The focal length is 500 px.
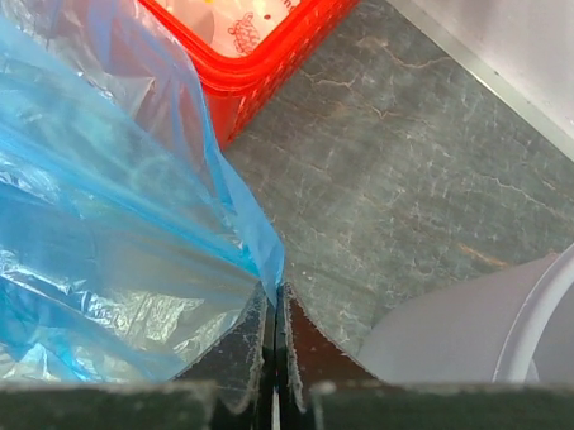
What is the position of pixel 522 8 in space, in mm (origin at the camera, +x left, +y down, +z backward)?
(-232, -204, -495)

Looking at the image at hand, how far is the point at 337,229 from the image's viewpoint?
0.483 meters

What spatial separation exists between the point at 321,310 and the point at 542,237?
25.4cm

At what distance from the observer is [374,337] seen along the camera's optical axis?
0.445 meters

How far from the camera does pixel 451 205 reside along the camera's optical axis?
510mm

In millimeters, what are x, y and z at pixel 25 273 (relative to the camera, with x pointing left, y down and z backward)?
(107, 24, -201)

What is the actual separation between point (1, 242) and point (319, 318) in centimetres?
31.2

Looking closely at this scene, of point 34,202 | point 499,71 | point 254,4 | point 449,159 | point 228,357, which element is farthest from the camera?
point 499,71

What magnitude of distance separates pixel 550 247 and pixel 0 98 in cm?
51.5

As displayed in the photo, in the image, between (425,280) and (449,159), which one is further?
(449,159)

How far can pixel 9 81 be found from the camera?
19.7cm

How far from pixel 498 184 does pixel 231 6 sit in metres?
0.329

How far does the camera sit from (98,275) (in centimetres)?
20.4

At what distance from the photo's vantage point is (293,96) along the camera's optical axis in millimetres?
504

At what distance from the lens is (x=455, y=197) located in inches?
20.21

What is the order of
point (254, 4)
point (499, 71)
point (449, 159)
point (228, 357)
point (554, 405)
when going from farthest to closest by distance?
point (499, 71), point (449, 159), point (254, 4), point (228, 357), point (554, 405)

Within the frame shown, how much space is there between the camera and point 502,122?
0.544 metres

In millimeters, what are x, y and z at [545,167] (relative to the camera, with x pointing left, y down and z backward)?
(-281, -51, -541)

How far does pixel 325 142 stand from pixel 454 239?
0.537ft

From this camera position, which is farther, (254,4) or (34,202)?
(254,4)

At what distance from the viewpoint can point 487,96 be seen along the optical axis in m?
0.547

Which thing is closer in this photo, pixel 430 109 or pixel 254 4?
pixel 254 4

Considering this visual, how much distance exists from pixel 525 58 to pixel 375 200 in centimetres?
22.9
